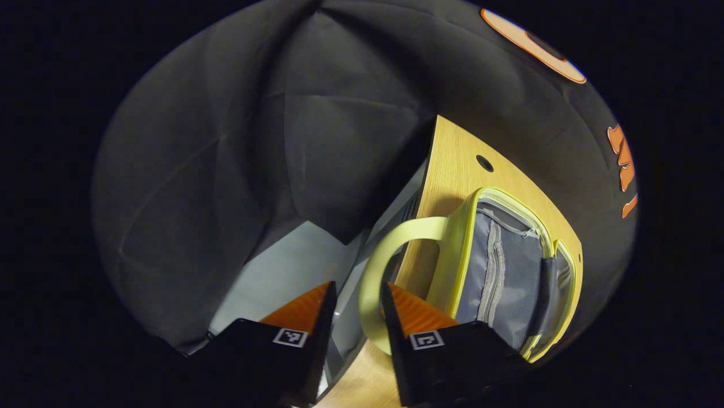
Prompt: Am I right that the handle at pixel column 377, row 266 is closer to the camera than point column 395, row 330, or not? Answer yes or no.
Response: No.

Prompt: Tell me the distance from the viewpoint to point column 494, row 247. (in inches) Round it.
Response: 7 in.

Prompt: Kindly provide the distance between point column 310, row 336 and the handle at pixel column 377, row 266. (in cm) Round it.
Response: 8 cm.

